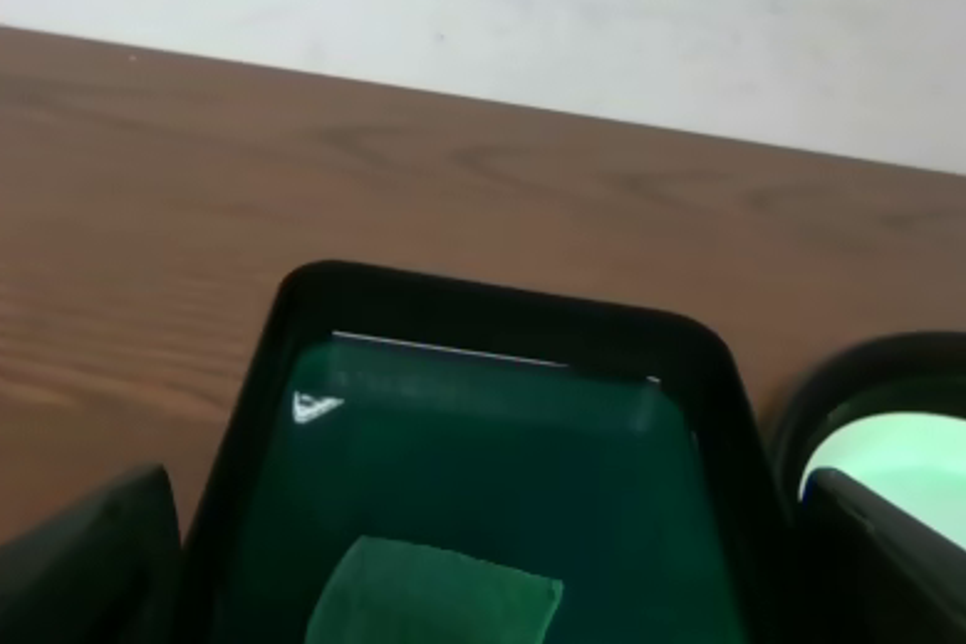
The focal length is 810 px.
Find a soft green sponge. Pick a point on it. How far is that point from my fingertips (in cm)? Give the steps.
Where the fingertips would meet: at (479, 509), depth ≈ 9.5 cm
Soft green sponge: at (422, 608), depth ≈ 22.5 cm
Ahead = object depth − fingertip depth = 22.5 − 9.5 = 13.0 cm
Right of the fingertips ≈ -1.7 cm
Down from the fingertips ≈ 7.4 cm
Distance = √(ahead² + right² + down²) = √(13.0² + (-1.7)² + 7.4²) = 15.1 cm
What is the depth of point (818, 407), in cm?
34.7
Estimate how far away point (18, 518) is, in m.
0.26
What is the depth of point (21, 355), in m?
0.32
